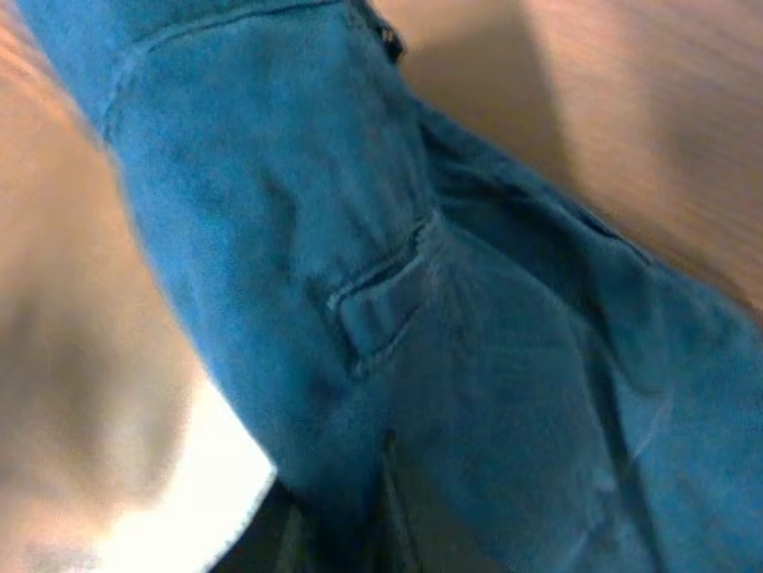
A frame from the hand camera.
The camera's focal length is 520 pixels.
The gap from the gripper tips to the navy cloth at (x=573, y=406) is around 210 mm.
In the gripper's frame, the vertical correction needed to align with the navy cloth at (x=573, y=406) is 96 mm down.
